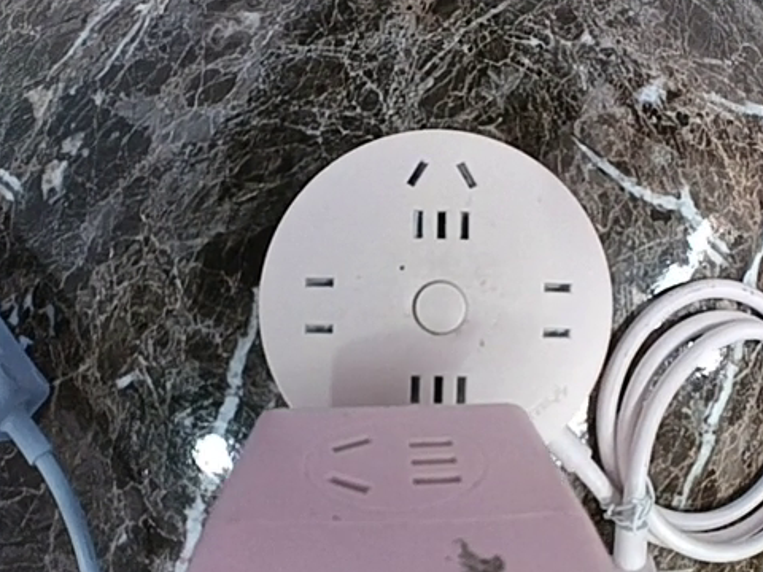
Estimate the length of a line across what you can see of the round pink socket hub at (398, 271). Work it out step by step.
True size ≈ 9.7 cm
Edge pixels: (268, 254), (610, 299)
Apparent size = sqrt((610 - 268)^2 + (299 - 254)^2) = 345 px
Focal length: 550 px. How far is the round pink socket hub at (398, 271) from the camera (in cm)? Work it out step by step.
Distance from the camera = focal length * true size / apparent size = 550 * 9.7 / 345 = 15.5 cm
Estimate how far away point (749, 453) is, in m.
0.180
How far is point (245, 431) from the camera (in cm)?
17.9
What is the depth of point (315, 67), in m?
0.171
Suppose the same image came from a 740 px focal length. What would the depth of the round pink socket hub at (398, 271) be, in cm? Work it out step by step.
Distance from the camera = focal length * true size / apparent size = 740 * 9.7 / 345 = 20.8 cm
